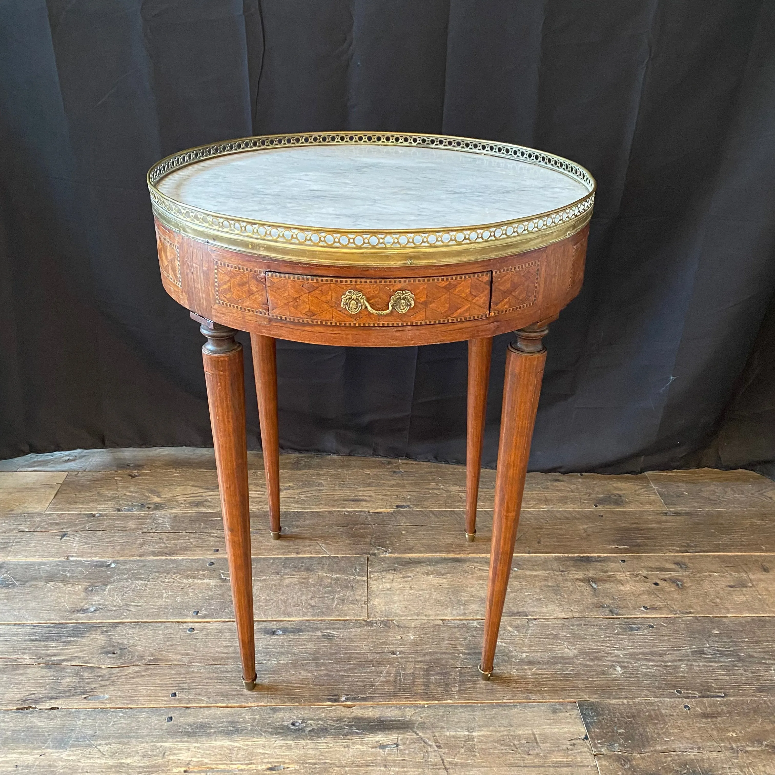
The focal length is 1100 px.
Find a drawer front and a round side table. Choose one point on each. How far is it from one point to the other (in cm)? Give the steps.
Drawer front: at (377, 300), depth ≈ 137.6 cm
Round side table: at (369, 287), depth ≈ 136.8 cm
Offset in the image plane ≈ 1.8 cm
Depth offset = 137.6 - 136.8 = 0.8 cm
Total distance = sqrt(offset in the image plane^2 + depth offset^2) = sqrt(1.8^2 + 0.8^2) = 2.0 cm
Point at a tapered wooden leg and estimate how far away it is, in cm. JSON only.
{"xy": [232, 473], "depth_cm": 156.6}
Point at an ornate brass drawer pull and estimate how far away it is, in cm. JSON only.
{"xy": [360, 302], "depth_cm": 137.6}
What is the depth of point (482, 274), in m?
1.39
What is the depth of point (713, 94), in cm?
198.5
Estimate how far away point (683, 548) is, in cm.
206.8
